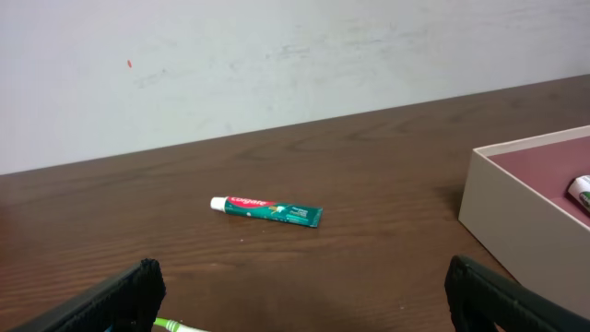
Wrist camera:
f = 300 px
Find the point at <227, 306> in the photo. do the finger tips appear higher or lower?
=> higher
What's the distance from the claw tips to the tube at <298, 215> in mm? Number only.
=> 269
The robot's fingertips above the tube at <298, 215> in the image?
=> no
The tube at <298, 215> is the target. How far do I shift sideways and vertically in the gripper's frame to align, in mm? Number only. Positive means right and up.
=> (1, -140)
